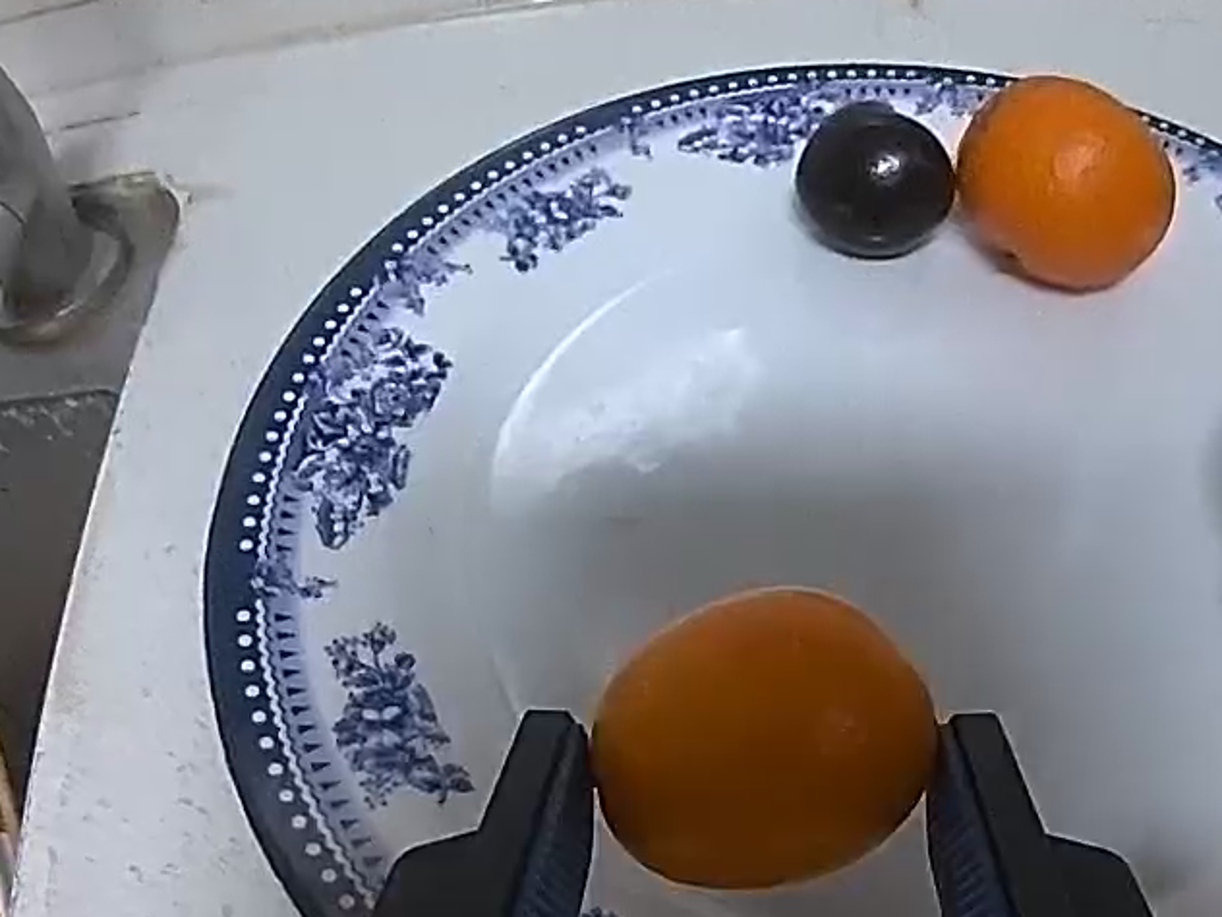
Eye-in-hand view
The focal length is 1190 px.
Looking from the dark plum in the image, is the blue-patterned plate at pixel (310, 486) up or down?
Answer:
Down
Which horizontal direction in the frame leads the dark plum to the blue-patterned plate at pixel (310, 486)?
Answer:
Left
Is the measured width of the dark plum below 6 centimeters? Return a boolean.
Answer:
True
